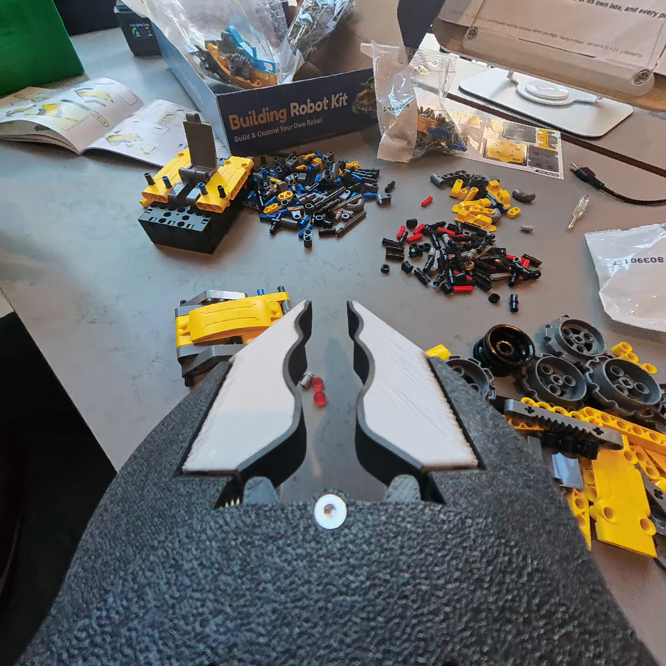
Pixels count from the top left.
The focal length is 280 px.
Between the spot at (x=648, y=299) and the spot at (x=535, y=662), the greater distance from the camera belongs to the spot at (x=648, y=299).
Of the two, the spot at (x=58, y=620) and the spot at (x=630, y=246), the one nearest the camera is the spot at (x=58, y=620).
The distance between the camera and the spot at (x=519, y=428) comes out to 165mm.
